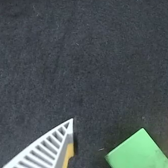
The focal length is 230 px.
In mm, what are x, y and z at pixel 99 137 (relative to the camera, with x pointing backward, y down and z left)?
(-174, 41, -12)

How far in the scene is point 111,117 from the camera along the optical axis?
180mm

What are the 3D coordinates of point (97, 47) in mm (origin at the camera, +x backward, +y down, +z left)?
(-205, -32, -12)

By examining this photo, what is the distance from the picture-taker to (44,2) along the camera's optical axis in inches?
8.88

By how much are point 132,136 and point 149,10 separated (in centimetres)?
12.4

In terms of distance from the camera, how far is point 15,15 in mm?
220

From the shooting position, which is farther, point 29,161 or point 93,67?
point 93,67

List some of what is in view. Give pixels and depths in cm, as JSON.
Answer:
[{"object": "bench", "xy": [32, 45], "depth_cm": 20.7}, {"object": "green square", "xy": [137, 162], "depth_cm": 15.9}]

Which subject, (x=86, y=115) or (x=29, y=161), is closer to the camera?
(x=29, y=161)

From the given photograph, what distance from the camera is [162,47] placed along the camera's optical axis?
203 mm

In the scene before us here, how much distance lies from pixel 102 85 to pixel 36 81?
0.055 meters

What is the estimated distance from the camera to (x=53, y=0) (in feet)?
0.742

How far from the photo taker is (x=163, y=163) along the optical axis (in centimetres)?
15.9

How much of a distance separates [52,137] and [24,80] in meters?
0.097

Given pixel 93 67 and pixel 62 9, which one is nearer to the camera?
pixel 93 67

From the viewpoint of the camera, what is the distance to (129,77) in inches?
7.60

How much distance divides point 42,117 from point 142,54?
3.97 inches

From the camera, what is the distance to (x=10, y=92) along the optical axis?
0.624 ft
